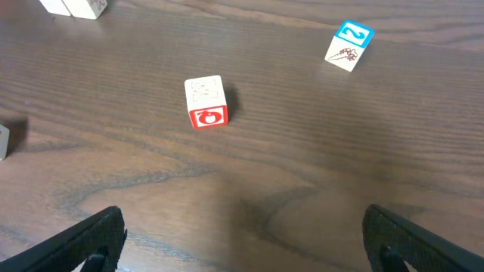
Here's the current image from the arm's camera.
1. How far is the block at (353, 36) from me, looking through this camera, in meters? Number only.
0.222
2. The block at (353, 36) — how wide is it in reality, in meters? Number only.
0.030
